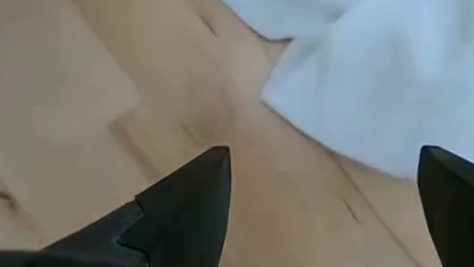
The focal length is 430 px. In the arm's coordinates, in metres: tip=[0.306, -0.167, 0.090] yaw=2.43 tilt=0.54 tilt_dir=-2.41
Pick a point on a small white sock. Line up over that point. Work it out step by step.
Small white sock: at (410, 51)
Going straight down, the gripper lands at: (288, 165)
Error right in the image ≈ 0.047 m
Error up in the image ≈ 0.046 m
Image right, in the arm's axes = (cos(yaw), sin(yaw)) = (cos(2.43), sin(2.43)) = (-0.757, 0.653)
Image up, in the arm's axes = (-sin(yaw), cos(yaw)) = (-0.653, -0.757)
Move = error right × image right + error up × image up = 0.047 × (-0.757, 0.653) + 0.046 × (-0.653, -0.757) = (-0.066, -0.004) m
New position = tip + move = (0.306, -0.167) + (-0.066, -0.004) = (0.240, -0.171) m
Length of the move = √((-0.066)² + (-0.004)²) = 0.066 m
Lined up before moving (within 0.02 m)? 0.066 ≥ 0.02, so no
